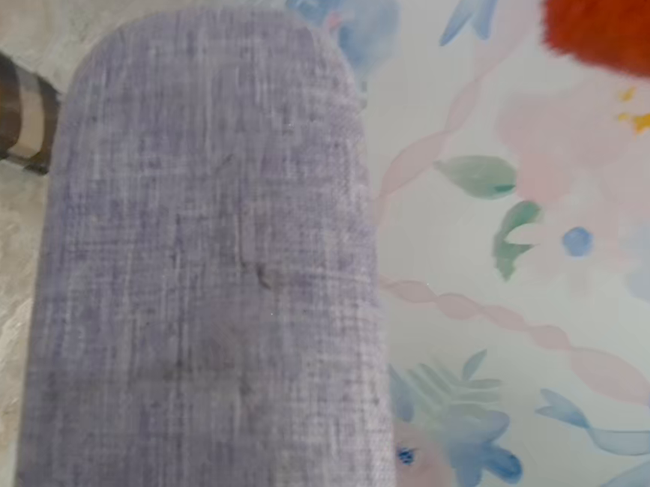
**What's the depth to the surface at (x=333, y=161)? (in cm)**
9 cm

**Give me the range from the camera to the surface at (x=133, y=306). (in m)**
0.07 m

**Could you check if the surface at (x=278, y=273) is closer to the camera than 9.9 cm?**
yep

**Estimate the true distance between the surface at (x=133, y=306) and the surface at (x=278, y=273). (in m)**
0.02 m

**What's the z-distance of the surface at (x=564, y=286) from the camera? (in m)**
0.67 m

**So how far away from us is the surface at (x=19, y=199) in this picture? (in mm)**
304 mm

